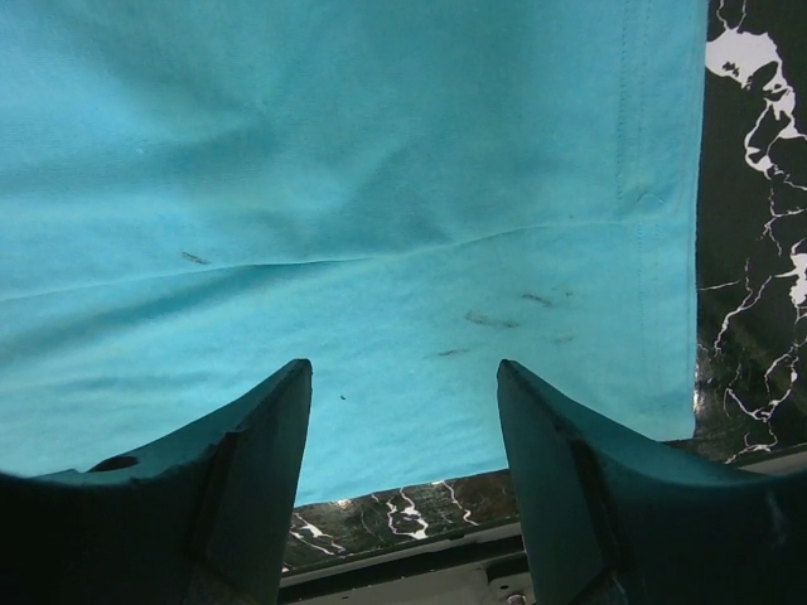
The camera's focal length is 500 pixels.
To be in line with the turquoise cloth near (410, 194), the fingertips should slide three millimetres to the right.
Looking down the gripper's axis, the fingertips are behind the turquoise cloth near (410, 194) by sixty-five millimetres.
